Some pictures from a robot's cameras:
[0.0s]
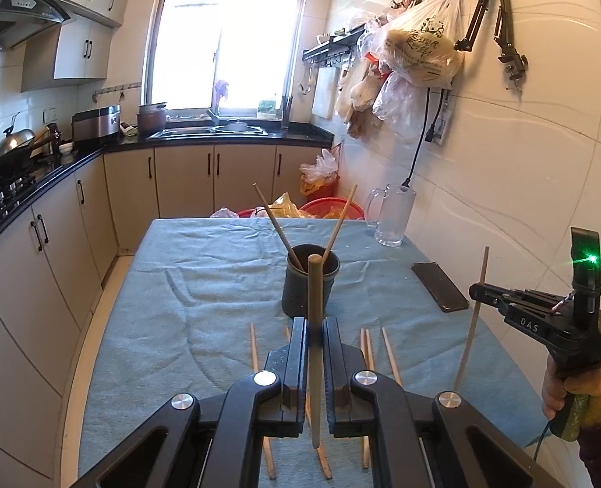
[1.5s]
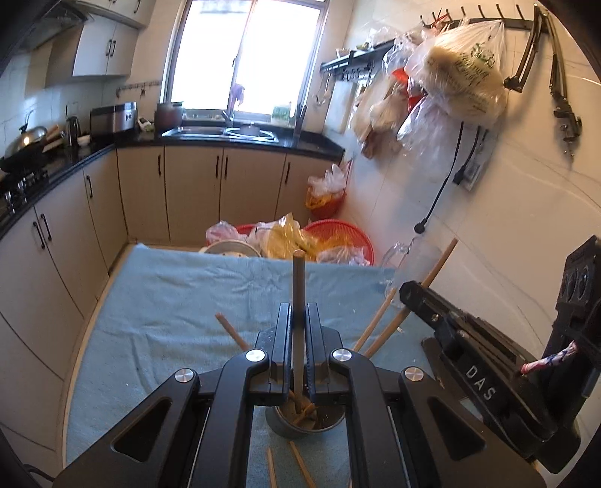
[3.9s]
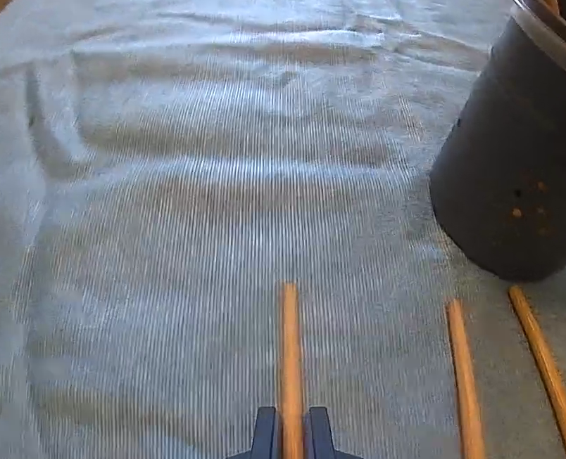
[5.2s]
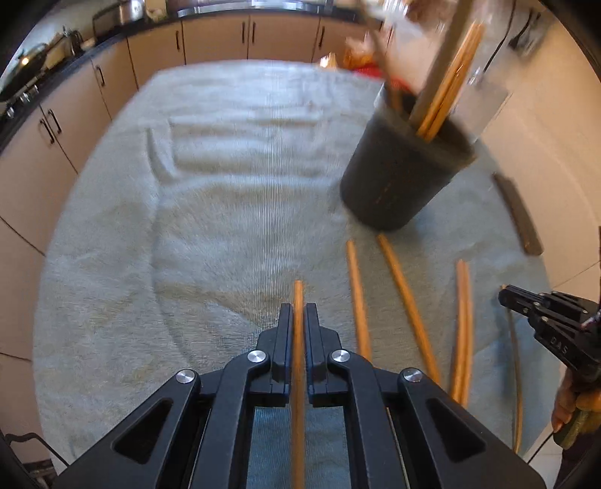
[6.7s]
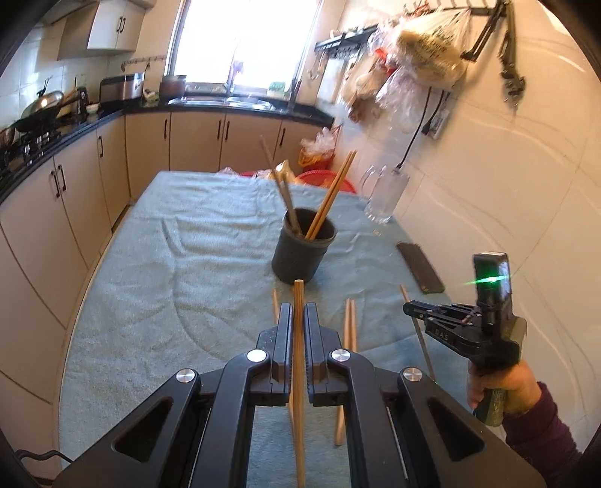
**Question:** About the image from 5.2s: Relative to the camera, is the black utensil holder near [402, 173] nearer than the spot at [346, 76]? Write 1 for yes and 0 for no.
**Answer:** 1

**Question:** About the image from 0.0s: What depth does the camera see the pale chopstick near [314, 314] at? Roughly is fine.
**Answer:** 11 cm

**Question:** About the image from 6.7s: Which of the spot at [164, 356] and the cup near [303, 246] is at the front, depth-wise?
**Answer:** The spot at [164, 356]

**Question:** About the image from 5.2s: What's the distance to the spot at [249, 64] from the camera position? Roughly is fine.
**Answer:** 32 cm

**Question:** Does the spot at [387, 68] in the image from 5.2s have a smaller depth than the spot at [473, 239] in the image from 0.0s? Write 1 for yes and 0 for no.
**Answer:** 0

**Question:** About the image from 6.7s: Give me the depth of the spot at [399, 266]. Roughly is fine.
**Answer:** 50 cm

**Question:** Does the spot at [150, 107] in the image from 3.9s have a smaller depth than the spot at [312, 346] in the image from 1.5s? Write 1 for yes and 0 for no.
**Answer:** 0

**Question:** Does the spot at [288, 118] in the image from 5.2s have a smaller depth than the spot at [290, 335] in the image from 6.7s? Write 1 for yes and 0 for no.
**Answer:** 0

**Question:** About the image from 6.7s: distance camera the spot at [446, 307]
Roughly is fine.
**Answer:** 27 cm

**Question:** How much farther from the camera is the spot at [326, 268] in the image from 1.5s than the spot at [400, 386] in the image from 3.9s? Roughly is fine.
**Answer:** 41 cm

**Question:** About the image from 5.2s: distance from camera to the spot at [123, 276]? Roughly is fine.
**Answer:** 14 cm

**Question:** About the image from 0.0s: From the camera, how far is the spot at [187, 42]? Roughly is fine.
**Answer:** 152 cm

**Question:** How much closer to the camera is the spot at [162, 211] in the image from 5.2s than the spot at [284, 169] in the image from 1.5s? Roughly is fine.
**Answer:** 115 cm

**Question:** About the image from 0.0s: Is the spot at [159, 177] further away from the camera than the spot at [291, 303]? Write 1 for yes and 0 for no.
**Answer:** 1

